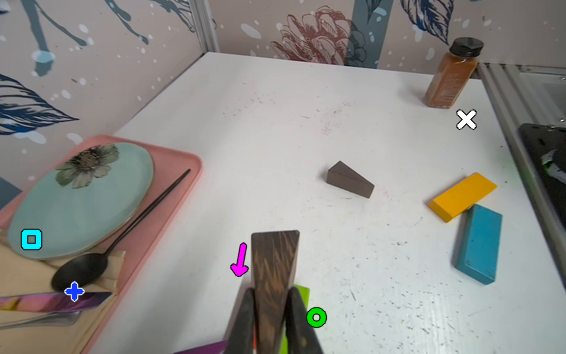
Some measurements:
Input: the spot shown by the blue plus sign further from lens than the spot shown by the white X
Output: Nope.
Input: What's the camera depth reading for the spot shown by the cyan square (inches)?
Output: 10.8 inches.
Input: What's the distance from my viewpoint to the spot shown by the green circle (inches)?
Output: 9.4 inches.
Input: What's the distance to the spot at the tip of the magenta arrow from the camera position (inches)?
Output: 10.6 inches.
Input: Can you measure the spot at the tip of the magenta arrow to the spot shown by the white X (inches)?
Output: 18.5 inches.
